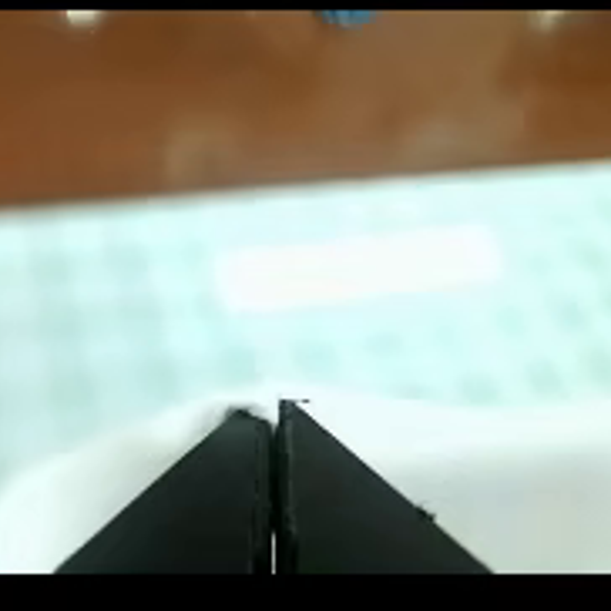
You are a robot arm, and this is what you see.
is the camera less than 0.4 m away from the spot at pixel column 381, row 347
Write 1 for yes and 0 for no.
0

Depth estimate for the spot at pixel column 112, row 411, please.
0.691 m

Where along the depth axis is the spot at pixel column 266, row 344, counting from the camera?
0.767 m

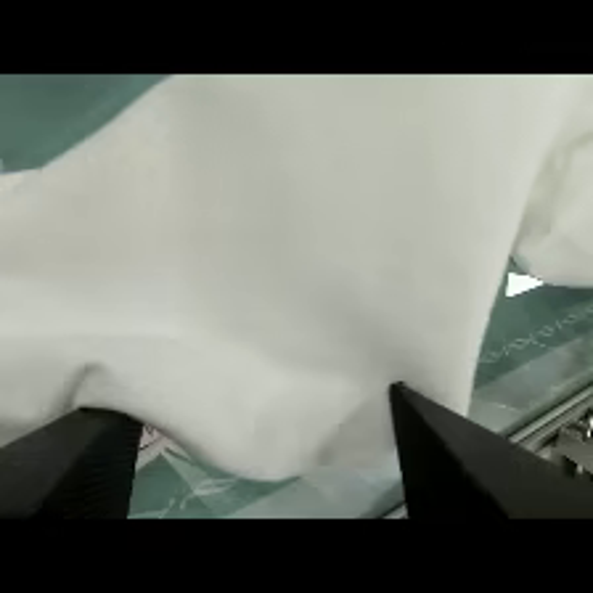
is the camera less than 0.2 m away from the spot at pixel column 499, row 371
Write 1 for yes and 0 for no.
0

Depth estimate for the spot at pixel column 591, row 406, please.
0.515 m

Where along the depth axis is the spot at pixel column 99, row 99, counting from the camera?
0.186 m

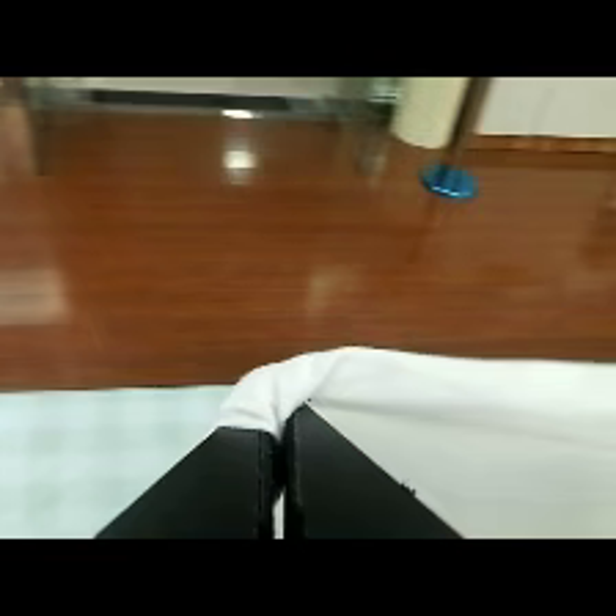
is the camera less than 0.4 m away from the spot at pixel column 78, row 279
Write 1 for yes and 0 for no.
0

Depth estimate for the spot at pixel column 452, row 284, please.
1.117 m

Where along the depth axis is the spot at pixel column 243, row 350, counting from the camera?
0.945 m

